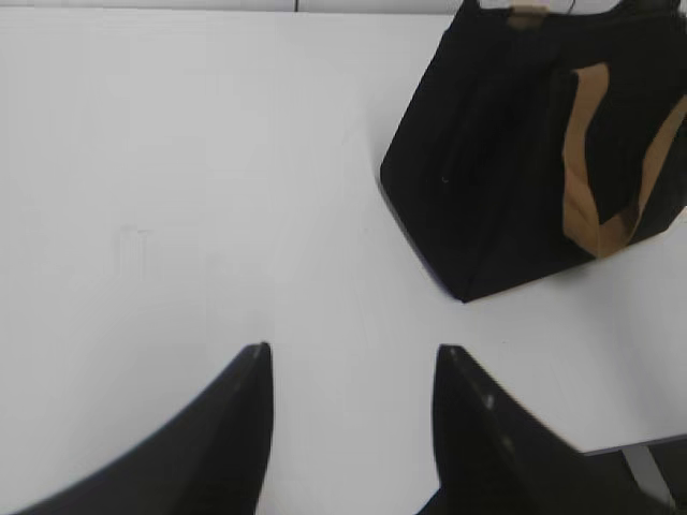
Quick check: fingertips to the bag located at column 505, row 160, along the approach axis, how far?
Roughly 8.0 in.
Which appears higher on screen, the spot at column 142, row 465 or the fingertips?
The fingertips.
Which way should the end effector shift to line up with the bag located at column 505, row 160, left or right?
Right.
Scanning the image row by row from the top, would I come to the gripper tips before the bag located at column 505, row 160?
No.
